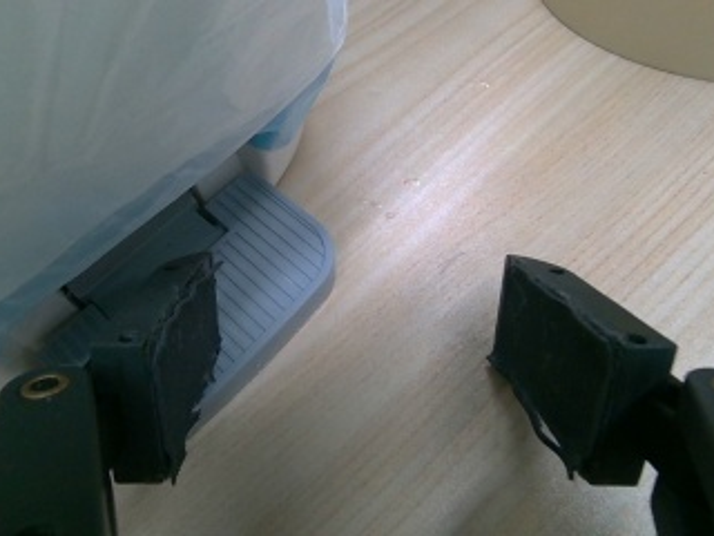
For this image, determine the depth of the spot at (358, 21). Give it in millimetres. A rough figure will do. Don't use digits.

One hundred eighty-one millimetres

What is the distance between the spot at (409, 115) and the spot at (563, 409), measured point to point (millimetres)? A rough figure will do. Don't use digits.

One hundred five millimetres

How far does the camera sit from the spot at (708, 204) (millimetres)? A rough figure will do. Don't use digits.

One hundred twenty-three millimetres

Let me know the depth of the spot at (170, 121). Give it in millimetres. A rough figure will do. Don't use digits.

Seventy-two millimetres

